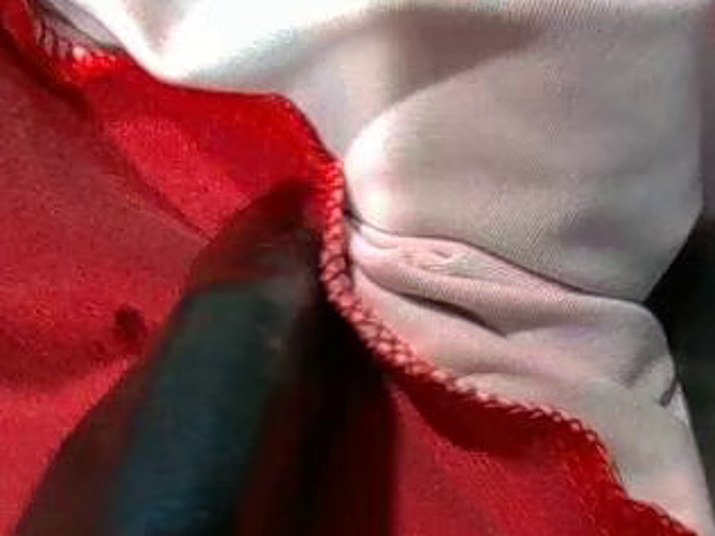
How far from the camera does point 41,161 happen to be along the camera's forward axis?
0.094m

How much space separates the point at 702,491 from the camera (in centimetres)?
8.0

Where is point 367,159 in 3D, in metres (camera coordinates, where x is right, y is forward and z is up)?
(0.001, 0.082, 0.010)

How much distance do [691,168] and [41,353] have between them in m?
0.065

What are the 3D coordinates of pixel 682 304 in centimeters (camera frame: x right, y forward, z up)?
(3.1, 8.6, -0.4)

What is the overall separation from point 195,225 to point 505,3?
0.041 meters

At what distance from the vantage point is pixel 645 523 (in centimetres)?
7.9

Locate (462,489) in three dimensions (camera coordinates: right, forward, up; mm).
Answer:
(10, 84, -20)

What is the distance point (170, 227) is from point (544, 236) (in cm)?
3.9

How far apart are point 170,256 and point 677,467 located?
0.173 ft

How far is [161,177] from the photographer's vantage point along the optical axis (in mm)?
99

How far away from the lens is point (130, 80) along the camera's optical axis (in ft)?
0.315

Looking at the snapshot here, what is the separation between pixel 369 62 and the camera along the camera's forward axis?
0.079 meters

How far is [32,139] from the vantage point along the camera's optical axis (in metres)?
0.095

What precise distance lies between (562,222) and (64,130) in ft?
0.173

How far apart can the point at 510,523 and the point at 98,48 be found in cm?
6.3

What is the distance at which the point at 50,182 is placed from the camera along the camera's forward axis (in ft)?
0.309

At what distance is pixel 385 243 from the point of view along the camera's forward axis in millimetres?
82
